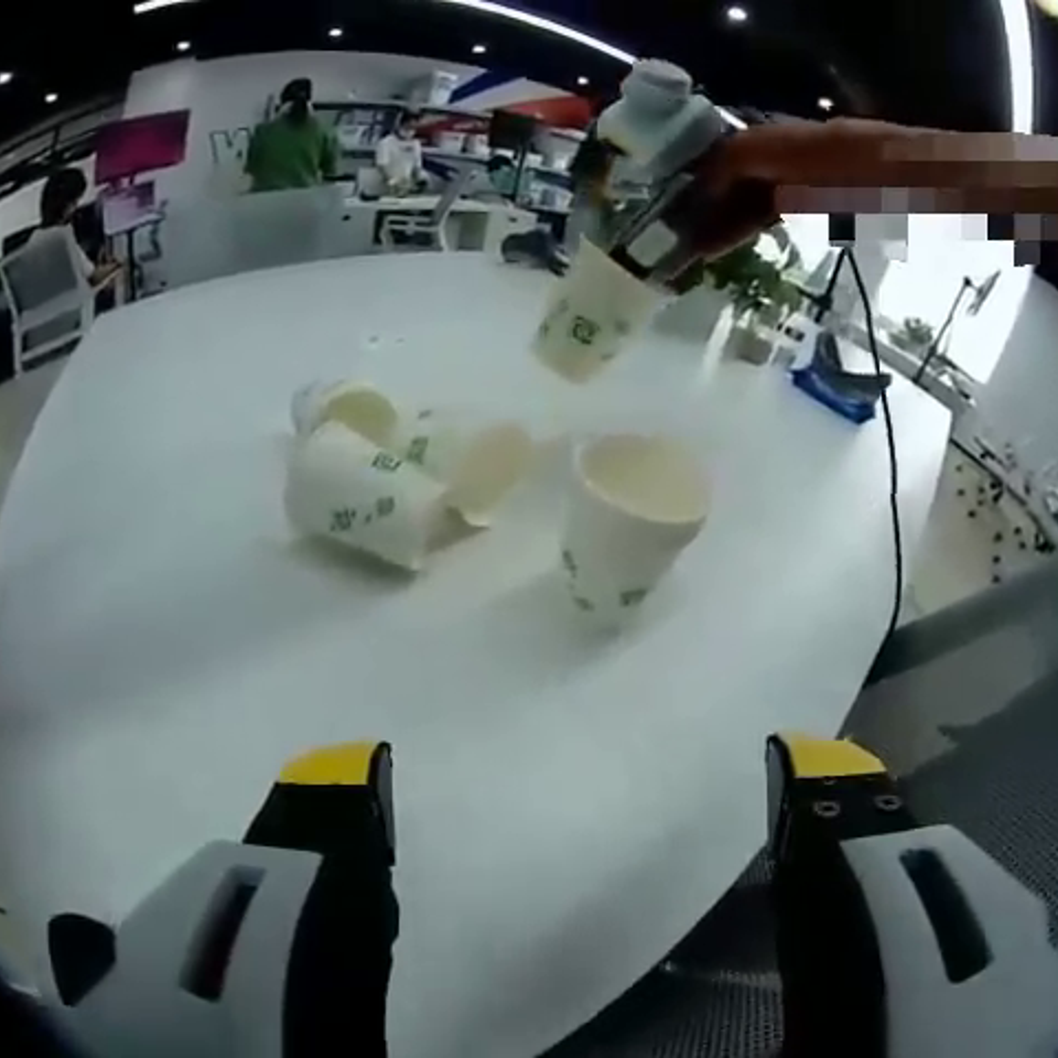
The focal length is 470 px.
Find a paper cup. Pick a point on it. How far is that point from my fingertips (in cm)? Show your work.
Where the fingertips would meet: at (564, 710), depth ≈ 12.4 cm
Paper cup: at (638, 490), depth ≈ 24.8 cm
Ahead = object depth - fingertip depth = 24.8 - 12.4 = 12.4 cm
Right of the fingertips ≈ 3.7 cm
Down from the fingertips ≈ -7.2 cm
Distance = sqrt(ahead^2 + right^2 + down^2) = sqrt(12.4^2 + 3.7^2 + (-7.2)^2) = 14.8 cm
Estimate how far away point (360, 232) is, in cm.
206.8
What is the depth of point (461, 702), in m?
0.22
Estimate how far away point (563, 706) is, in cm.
23.0
